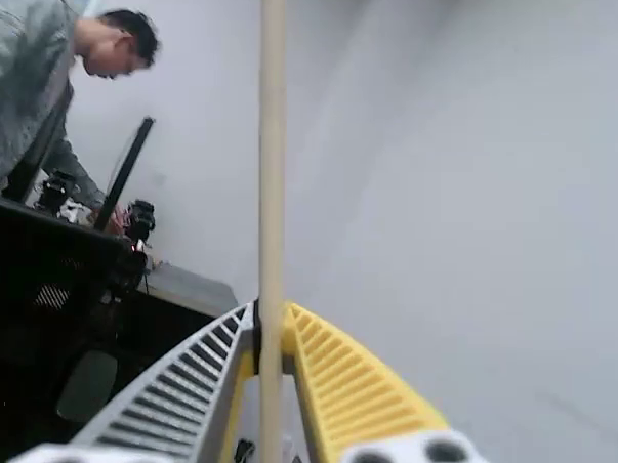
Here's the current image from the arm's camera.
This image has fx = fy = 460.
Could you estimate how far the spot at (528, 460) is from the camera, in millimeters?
About 772 mm.
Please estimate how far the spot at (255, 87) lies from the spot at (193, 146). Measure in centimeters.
Close to 34 cm.
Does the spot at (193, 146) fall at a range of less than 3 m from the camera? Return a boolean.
True
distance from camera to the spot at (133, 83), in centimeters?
178 cm.
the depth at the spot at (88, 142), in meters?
It's about 1.73 m away.
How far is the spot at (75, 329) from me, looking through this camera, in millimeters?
Approximately 542 mm.
